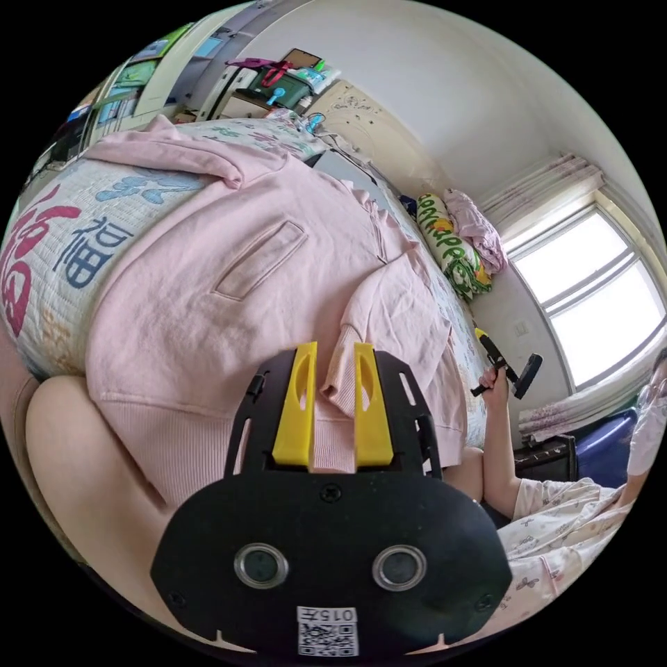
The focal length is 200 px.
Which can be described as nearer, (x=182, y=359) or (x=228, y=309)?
(x=182, y=359)

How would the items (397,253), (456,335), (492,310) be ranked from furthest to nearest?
1. (492,310)
2. (456,335)
3. (397,253)

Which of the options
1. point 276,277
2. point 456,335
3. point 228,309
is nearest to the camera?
point 228,309

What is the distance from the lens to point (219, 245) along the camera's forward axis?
26.6 centimetres

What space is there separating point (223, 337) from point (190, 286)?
0.09m

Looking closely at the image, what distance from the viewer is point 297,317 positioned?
302mm

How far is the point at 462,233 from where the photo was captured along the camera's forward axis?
170.4 cm

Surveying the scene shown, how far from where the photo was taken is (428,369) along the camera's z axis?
53.6cm

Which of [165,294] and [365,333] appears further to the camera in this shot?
[365,333]

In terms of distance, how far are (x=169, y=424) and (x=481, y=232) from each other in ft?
8.61

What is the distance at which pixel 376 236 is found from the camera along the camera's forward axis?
698 mm

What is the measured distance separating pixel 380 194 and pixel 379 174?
1.51 m

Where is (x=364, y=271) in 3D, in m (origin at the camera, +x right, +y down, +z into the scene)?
(0.084, -0.193, 0.522)

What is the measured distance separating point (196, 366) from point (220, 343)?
0.04 m

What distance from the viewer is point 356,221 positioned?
65.6cm

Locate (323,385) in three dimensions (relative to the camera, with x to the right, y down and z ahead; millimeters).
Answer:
(-16, 66, 283)

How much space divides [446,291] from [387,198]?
118.5cm

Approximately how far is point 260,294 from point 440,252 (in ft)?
7.25

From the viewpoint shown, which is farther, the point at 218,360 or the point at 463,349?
the point at 463,349

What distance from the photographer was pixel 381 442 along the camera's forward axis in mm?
67

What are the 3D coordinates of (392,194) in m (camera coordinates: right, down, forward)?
(0.835, -2.085, 2.255)

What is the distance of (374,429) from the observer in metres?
0.07

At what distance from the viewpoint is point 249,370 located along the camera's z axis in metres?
0.22
